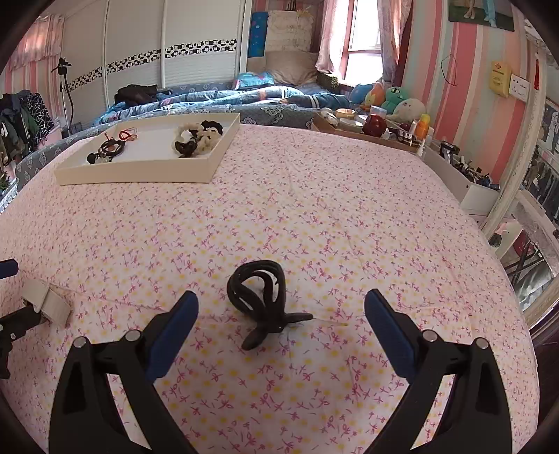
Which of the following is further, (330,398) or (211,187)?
(211,187)

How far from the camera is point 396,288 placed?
165mm

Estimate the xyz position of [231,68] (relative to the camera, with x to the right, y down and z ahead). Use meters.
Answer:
(-0.581, -1.915, 1.982)

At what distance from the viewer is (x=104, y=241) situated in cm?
16.7

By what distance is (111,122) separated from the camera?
4.003ft

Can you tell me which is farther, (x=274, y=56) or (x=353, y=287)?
(x=274, y=56)

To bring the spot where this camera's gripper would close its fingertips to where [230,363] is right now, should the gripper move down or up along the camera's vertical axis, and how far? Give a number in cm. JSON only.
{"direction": "down", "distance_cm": 4.7}

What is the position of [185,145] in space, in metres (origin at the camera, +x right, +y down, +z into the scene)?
(-0.139, -0.123, 0.277)

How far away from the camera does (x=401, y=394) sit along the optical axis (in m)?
0.094

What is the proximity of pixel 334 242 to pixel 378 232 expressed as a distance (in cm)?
5.9

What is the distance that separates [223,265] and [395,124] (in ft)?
2.846

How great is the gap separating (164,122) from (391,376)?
566mm

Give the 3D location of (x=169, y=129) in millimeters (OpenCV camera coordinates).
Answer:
(-252, -228, 406)

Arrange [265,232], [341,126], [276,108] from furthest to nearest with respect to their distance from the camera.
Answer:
[276,108]
[341,126]
[265,232]

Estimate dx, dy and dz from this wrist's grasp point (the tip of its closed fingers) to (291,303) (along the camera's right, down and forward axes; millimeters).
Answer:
(7, 18, 21)

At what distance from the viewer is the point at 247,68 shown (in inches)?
80.09

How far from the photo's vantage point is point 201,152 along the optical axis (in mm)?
310

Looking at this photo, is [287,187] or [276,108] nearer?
[287,187]

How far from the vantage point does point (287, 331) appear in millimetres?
133

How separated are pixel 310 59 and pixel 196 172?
2543 mm

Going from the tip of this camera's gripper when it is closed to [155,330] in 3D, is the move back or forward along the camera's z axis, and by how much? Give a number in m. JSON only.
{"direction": "back", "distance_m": 0.061}

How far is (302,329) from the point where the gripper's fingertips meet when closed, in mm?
35

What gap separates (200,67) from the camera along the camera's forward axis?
75.05 inches

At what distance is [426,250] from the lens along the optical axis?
0.204 m

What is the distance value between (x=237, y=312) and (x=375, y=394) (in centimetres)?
11.1

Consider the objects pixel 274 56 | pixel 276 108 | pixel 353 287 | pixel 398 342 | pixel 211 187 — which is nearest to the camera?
pixel 398 342

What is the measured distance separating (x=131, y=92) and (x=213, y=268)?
256.3 cm
